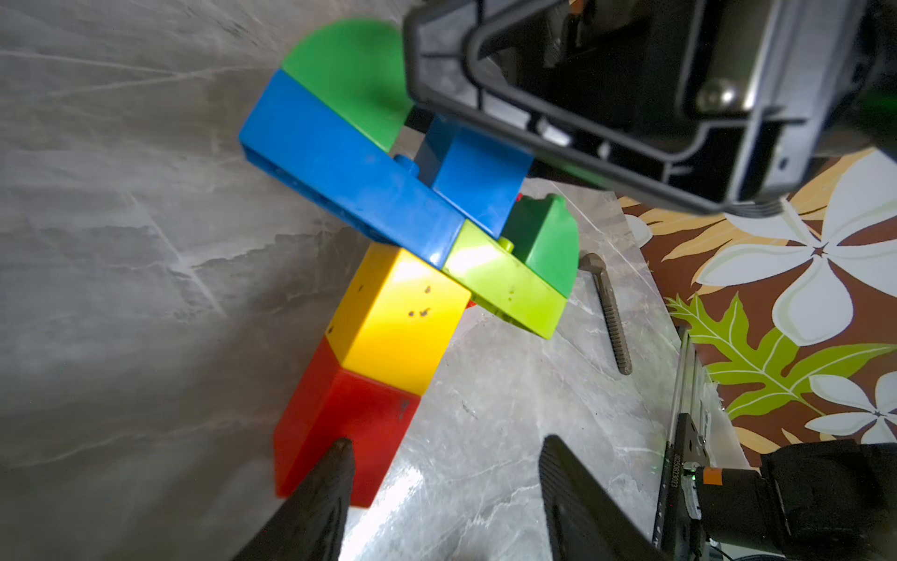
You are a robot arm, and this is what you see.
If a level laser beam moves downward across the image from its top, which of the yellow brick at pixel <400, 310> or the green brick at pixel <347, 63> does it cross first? the green brick
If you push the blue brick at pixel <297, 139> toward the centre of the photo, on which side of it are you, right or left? left
